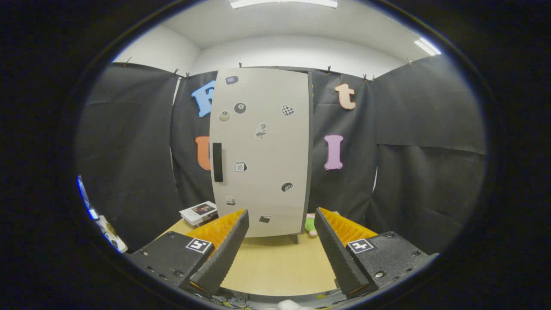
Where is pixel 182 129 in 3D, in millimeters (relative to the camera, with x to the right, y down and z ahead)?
(-772, -246, 880)

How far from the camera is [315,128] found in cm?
100.5

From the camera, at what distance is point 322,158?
1.02 meters

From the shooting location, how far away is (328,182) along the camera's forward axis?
3.419ft

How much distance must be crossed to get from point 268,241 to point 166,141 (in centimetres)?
110.3

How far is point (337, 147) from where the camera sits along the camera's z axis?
100.3 centimetres

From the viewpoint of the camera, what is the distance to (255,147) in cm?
39.5

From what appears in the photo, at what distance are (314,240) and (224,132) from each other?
0.78m

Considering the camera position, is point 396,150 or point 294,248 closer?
point 294,248

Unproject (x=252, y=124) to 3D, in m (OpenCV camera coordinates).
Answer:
(-0.078, -0.105, 0.386)

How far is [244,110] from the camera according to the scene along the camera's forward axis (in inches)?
14.81

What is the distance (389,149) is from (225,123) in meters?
1.14

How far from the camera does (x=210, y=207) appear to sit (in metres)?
0.77

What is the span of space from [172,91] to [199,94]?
283 millimetres

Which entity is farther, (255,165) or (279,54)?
(279,54)

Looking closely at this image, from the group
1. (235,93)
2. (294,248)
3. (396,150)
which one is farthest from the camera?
(396,150)

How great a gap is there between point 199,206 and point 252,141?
28.12 inches

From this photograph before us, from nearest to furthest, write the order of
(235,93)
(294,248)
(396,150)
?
1. (235,93)
2. (294,248)
3. (396,150)

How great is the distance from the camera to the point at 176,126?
864 millimetres

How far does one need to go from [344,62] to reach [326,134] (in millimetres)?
897

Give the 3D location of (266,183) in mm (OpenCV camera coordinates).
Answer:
(-39, 95, 413)

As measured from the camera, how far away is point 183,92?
0.85 m

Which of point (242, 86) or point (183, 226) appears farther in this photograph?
point (183, 226)
